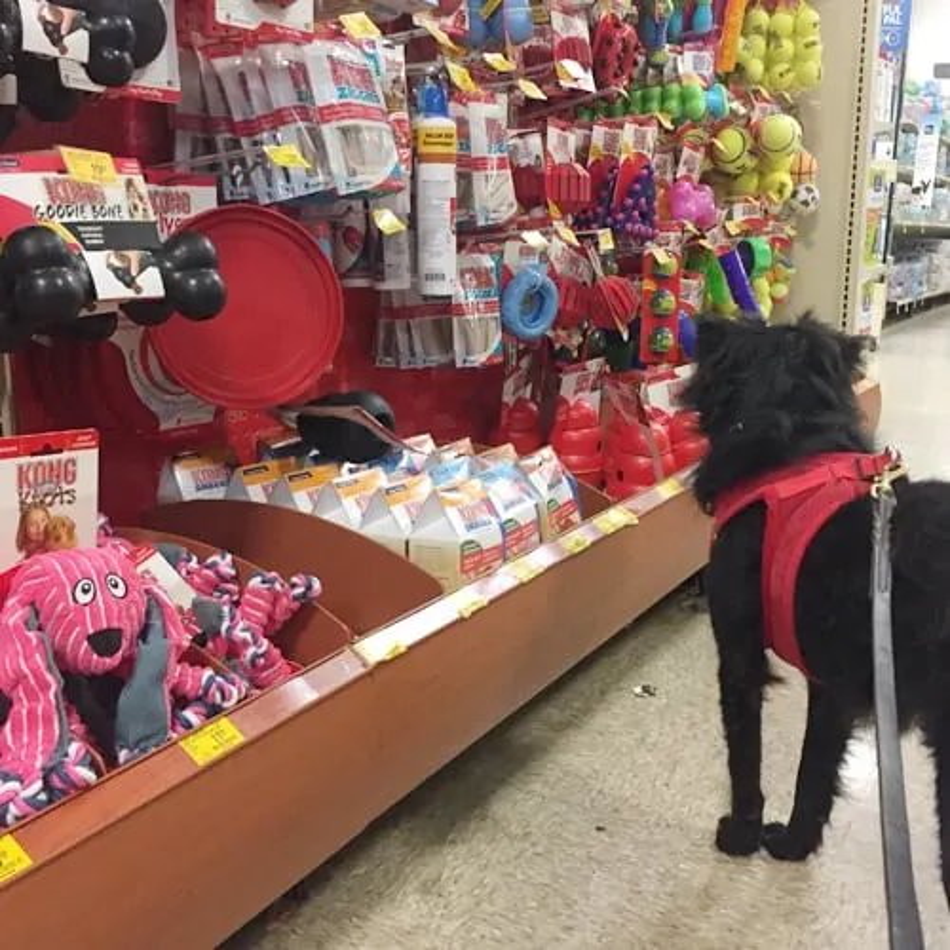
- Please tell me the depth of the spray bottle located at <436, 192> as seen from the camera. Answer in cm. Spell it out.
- One hundred ninety centimetres.
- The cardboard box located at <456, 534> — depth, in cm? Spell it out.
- One hundred seventy-six centimetres.
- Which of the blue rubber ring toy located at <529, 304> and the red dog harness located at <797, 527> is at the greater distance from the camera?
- The blue rubber ring toy.
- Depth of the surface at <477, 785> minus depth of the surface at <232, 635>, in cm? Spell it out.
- Twenty-seven centimetres.
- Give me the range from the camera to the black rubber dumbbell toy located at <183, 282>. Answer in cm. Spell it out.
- One hundred forty-seven centimetres.
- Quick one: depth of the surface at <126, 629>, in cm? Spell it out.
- One hundred thirty-eight centimetres.
